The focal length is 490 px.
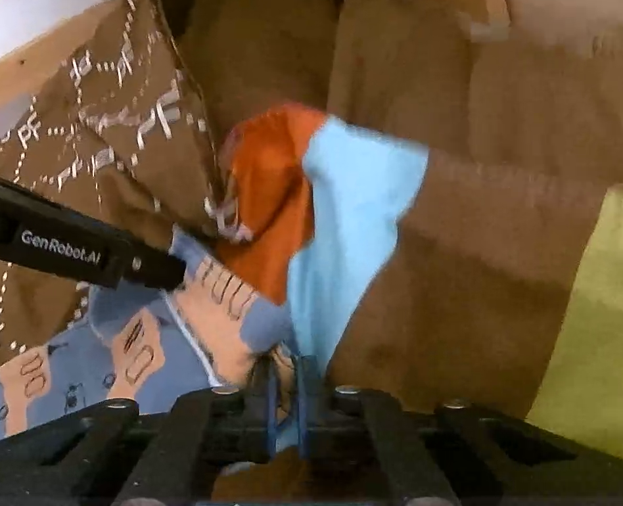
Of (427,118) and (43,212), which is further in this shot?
(427,118)

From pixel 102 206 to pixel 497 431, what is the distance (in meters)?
0.288

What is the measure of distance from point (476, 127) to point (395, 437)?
0.120m

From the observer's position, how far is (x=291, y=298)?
20.6 cm

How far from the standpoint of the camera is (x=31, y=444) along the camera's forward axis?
0.219 ft

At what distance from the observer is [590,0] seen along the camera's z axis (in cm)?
26.3

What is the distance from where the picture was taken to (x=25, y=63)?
1.588 ft

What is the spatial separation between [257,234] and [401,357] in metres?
0.105

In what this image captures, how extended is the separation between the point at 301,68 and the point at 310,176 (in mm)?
143

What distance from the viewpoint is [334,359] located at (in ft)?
0.580

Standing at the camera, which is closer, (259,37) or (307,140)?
(307,140)

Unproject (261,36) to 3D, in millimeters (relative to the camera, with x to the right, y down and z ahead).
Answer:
(-36, -163, 343)

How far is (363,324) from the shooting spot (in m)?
0.171

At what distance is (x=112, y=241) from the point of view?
0.178 m

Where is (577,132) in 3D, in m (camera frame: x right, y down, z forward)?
(0.077, -0.034, 0.123)

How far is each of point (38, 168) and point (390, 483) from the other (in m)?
0.476

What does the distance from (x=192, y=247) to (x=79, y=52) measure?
32.7cm

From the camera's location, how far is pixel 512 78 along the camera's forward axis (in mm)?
162

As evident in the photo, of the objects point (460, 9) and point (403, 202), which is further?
point (460, 9)

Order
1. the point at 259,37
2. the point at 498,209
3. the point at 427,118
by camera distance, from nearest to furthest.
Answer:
the point at 498,209, the point at 427,118, the point at 259,37

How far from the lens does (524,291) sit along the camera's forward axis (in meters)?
0.122

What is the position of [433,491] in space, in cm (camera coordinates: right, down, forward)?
(1.7, 3.2, 5.9)

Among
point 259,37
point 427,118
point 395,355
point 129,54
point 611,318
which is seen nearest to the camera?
point 611,318
